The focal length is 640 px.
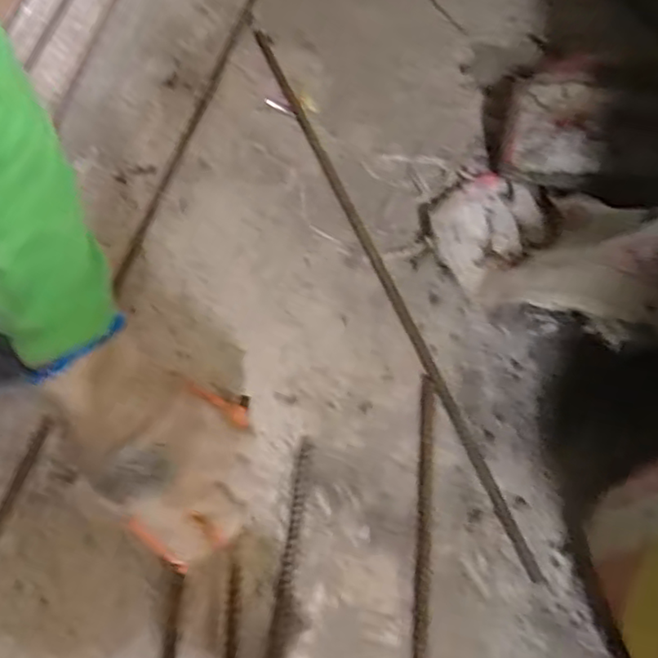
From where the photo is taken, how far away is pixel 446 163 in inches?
27.64

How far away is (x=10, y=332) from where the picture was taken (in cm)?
37.4

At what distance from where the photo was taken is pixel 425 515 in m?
0.52

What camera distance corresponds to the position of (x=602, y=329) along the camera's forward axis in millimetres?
525

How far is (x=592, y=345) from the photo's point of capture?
0.58 meters

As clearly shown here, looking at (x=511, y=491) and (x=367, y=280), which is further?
(x=367, y=280)

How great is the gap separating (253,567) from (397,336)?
240mm

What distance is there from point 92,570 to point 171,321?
0.725 ft

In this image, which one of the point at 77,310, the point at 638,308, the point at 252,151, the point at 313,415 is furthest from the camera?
the point at 252,151

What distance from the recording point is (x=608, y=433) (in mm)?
554

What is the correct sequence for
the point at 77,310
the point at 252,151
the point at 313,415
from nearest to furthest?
the point at 77,310
the point at 313,415
the point at 252,151

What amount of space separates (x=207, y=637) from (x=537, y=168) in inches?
21.52

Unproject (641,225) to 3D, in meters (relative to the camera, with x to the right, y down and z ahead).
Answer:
(0.274, -0.091, 0.558)

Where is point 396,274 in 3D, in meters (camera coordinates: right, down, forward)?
(0.066, -0.054, 0.627)

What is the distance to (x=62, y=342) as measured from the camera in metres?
0.38

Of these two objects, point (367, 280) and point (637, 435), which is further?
point (367, 280)

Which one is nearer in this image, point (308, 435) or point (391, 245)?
point (308, 435)

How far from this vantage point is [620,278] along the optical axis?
1.758ft

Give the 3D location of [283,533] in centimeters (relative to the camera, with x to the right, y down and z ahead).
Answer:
(-3.6, 16.4, 51.2)

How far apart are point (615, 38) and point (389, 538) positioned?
2.334ft

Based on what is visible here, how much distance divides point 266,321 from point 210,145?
0.737ft

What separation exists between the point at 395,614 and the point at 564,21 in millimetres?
778

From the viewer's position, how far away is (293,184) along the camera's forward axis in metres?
0.69
